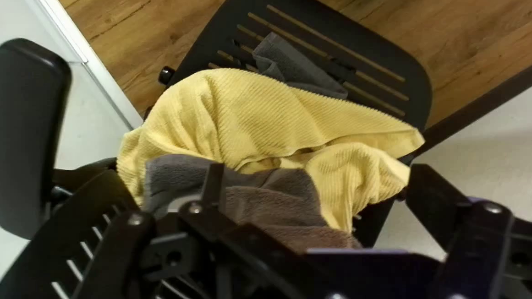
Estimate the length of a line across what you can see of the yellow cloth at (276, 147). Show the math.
Physical size: about 45.5 cm
Edges: (134, 129), (404, 165)
Size in pixels = sqrt((404 - 134)^2 + (165 - 129)^2) = 272 px
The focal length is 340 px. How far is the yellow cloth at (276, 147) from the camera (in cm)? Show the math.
Distance = focal length * physical size / size in pixels = 340 * 45.5 / 272 = 56.9 cm
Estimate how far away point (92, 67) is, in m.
1.044
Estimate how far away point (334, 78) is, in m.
0.600
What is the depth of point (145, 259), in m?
0.096
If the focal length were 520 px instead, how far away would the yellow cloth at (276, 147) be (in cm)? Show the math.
Distance = focal length * physical size / size in pixels = 520 * 45.5 / 272 = 87.0 cm
